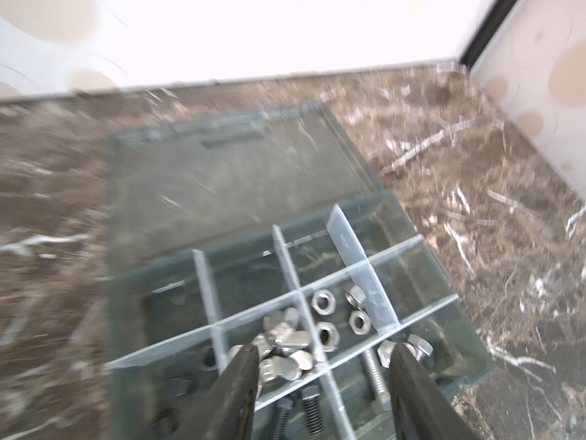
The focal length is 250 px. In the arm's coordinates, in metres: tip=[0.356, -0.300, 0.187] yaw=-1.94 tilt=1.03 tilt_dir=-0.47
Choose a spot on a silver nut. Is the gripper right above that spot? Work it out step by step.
Silver nut: at (322, 299)
Spot straight below the gripper: (290, 374)
Offset right in the picture ≈ 0.032 m
Offset up in the picture ≈ 0.068 m
Picture right, in the arm's axes = (cos(yaw), sin(yaw)) = (cos(-1.94), sin(-1.94)) = (-0.361, -0.933)
Picture up, in the arm's axes = (-sin(yaw), cos(yaw)) = (0.933, -0.361)
Move = offset right * picture right + offset up * picture up = 0.032 * (-0.361, -0.933) + 0.068 * (0.933, -0.361) = (0.052, -0.054) m
New position = tip + move = (0.356, -0.300) + (0.052, -0.054) = (0.408, -0.354) m
Distance to move = sqrt(0.052^2 + (-0.054)^2) = 0.075 m
Lined up (within 0.02 m)? 0.075 >= 0.02, so no
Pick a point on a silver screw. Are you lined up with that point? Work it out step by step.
Silver screw: at (381, 405)
Spot straight below the gripper: (290, 374)
Offset right in the picture ≈ 0.082 m
Offset up in the picture ≈ -0.023 m
Picture right, in the arm's axes = (cos(yaw), sin(yaw)) = (cos(-1.94), sin(-1.94)) = (-0.361, -0.933)
Picture up, in the arm's axes = (-sin(yaw), cos(yaw)) = (0.933, -0.361)
Move = offset right * picture right + offset up * picture up = 0.082 * (-0.361, -0.933) + (-0.023) * (0.933, -0.361) = (-0.051, -0.068) m
New position = tip + move = (0.356, -0.300) + (-0.051, -0.068) = (0.305, -0.368) m
Distance to move = sqrt((-0.051)^2 + (-0.068)^2) = 0.085 m
Lined up (within 0.02 m)? 0.085 >= 0.02, so no
